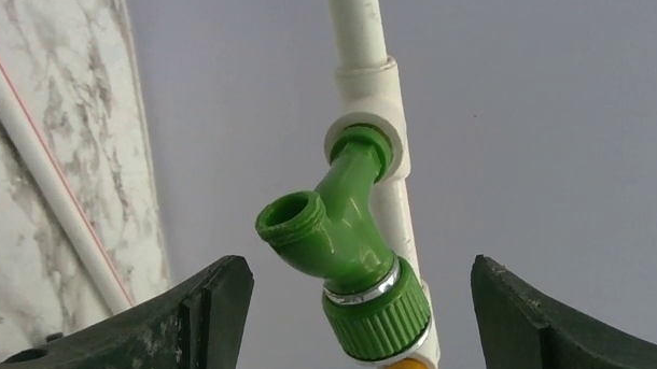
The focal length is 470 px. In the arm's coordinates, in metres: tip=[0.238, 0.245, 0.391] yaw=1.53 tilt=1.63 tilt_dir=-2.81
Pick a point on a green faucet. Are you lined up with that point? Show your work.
Green faucet: pixel (351, 243)
Spot straight below the gripper: (349, 257)
Offset right in the image ≈ -0.002 m
Offset up in the image ≈ 0.005 m
Image right, in the arm's axes = (cos(yaw), sin(yaw)) = (cos(1.53), sin(1.53)) = (0.041, 0.999)
Image up, in the arm's axes = (-sin(yaw), cos(yaw)) = (-0.999, 0.041)
Move = offset right × image right + offset up × image up = -0.002 × (0.041, 0.999) + 0.005 × (-0.999, 0.041) = (-0.005, -0.002) m
Goal = tip + move = (0.238, 0.245) + (-0.005, -0.002) = (0.233, 0.243) m
Length of the move = √((-0.005)² + (-0.002)²) = 0.005 m
Lined up (within 0.02 m)? 0.005 < 0.02, so yes
